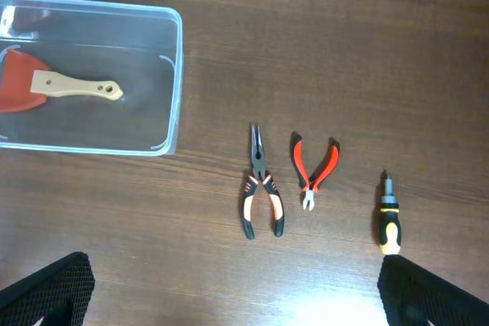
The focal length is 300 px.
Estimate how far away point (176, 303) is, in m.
0.430
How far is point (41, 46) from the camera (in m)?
0.458
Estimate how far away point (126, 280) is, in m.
0.431
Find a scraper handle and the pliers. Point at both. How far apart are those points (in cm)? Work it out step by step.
Scraper handle: at (55, 85), depth ~ 43.4 cm
Pliers: at (261, 175), depth ~ 44.3 cm
Gap across the image ~ 33.0 cm
Depth gap = 44.3 - 43.4 = 0.9 cm
Total distance = sqrt(gap across the image**2 + depth gap**2) = sqrt(33.0**2 + 0.9**2) = 33.0 cm
